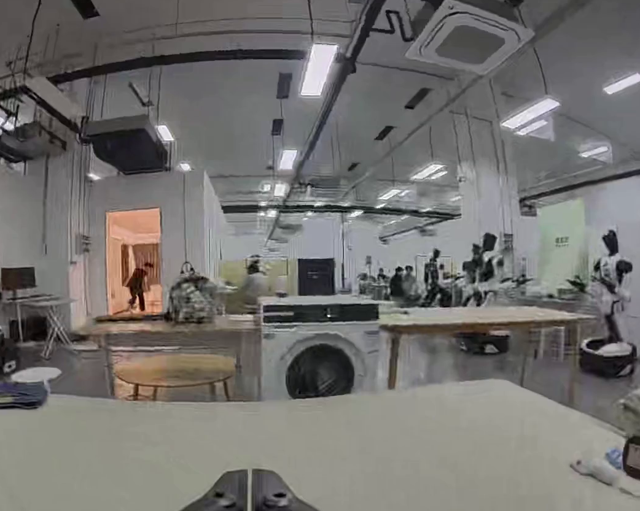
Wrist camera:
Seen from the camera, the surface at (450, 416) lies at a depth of 94.0 cm.
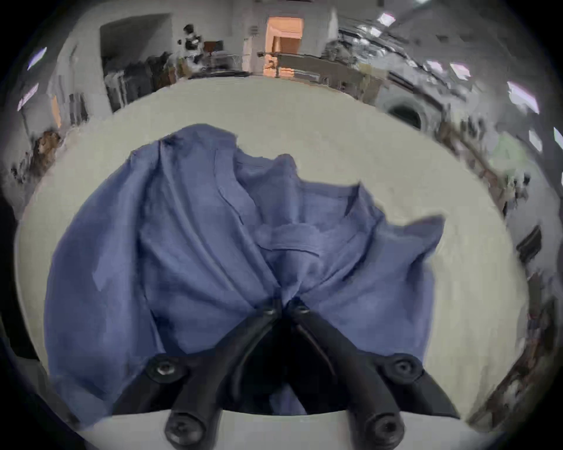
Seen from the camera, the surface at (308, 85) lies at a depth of 61.1 cm.
